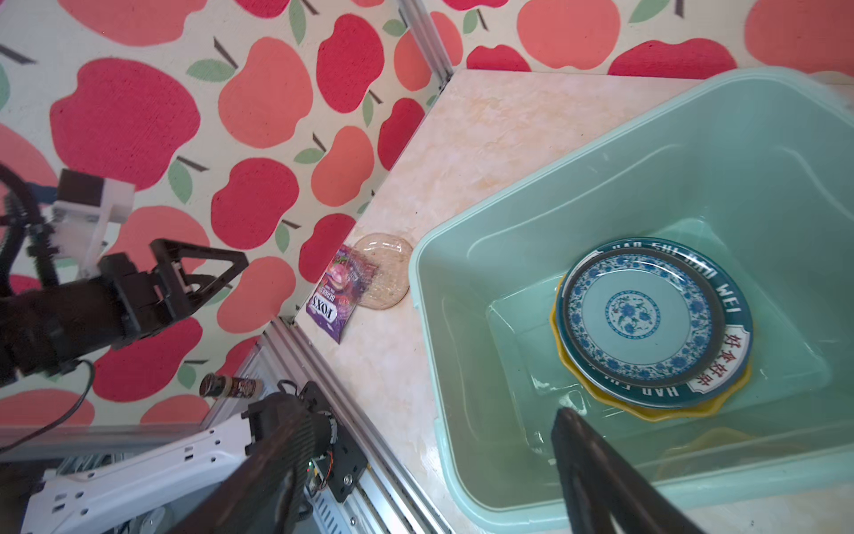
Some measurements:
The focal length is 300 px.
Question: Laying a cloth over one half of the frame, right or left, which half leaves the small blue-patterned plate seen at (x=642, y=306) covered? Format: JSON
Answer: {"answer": "right"}

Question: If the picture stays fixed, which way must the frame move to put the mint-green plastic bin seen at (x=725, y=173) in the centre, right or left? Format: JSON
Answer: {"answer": "right"}

